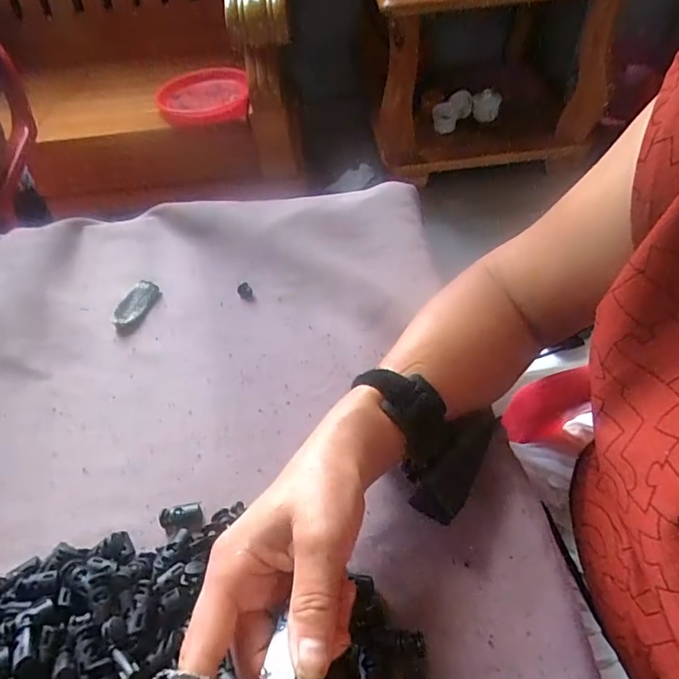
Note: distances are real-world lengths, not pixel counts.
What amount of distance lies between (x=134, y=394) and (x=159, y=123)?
3.501 feet

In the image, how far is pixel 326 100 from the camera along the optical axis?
3.189 feet

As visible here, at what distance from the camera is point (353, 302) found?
1.511 feet

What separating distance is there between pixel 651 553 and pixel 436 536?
130mm

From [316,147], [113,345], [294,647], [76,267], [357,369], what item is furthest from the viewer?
[316,147]

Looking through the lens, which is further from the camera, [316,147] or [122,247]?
[316,147]

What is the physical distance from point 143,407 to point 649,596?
0.375m

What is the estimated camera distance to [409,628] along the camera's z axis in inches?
11.41

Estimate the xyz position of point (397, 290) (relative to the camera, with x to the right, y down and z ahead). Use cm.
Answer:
(5.7, -4.7, 47.2)

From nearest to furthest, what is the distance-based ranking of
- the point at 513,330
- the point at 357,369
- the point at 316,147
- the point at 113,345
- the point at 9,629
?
the point at 9,629
the point at 513,330
the point at 357,369
the point at 113,345
the point at 316,147

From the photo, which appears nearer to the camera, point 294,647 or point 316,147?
point 294,647

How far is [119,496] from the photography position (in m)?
0.360

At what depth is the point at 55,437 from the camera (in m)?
0.393

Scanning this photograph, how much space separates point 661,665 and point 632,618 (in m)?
0.024

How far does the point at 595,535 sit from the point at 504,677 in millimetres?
110

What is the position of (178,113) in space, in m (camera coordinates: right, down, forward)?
(-0.393, -0.551, 1.188)

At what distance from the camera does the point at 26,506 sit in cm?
35.9

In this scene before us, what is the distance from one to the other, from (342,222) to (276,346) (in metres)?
0.161

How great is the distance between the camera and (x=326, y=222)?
0.511 m

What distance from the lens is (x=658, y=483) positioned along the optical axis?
0.233 meters

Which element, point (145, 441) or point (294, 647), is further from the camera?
point (145, 441)

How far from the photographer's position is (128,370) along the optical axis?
434mm

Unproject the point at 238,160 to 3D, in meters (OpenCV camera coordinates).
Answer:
(-0.290, -0.511, 1.394)
